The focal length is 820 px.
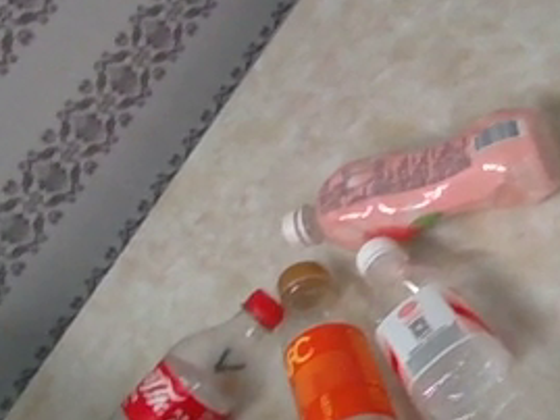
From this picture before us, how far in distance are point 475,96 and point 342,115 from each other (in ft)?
0.423

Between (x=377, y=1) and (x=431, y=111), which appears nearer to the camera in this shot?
(x=431, y=111)

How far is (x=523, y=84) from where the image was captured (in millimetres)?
616

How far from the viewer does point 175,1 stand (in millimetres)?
848

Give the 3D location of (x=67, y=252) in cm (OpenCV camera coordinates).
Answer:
(-21.1, 4.2, 84.7)

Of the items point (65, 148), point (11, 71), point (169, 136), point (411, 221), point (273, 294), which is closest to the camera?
point (411, 221)

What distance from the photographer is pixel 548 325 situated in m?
0.507

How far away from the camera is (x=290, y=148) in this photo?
2.421ft

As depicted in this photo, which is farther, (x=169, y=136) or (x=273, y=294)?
(x=169, y=136)

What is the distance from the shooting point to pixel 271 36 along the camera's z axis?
938 millimetres

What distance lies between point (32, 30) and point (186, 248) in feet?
0.805

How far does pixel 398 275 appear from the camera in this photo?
1.784ft

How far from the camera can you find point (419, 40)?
0.712m

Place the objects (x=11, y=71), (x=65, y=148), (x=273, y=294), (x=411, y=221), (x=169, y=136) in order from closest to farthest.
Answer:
(x=411, y=221), (x=273, y=294), (x=11, y=71), (x=65, y=148), (x=169, y=136)

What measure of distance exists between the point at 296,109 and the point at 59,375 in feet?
1.057

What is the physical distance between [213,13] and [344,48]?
184 millimetres

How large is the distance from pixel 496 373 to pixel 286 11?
1.945ft

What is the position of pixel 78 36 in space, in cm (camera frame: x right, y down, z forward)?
(-19.1, -16.7, 79.2)

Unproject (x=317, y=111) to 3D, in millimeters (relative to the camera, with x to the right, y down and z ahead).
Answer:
(35, -91, 744)

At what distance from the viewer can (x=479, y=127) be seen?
534 millimetres

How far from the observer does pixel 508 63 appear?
63.6 centimetres

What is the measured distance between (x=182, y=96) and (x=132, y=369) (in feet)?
1.015
